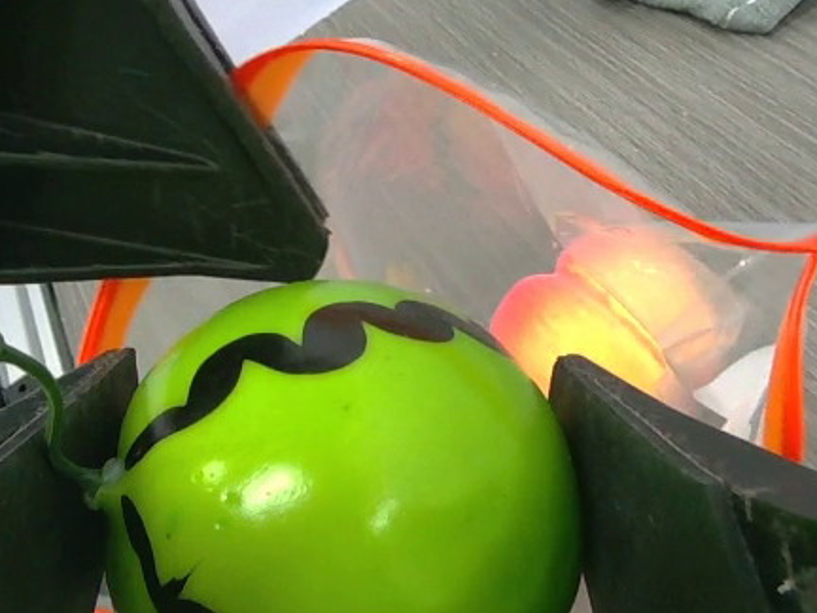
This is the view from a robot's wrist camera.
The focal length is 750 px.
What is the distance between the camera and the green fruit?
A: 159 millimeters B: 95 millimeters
B
